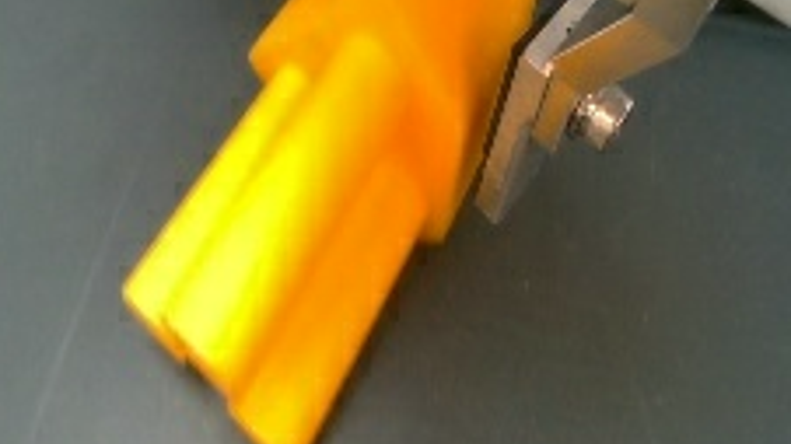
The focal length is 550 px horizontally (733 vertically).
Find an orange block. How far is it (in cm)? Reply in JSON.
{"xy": [383, 75], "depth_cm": 11.3}
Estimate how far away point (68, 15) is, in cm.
20.0
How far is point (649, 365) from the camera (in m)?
0.14
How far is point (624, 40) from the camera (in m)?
0.10
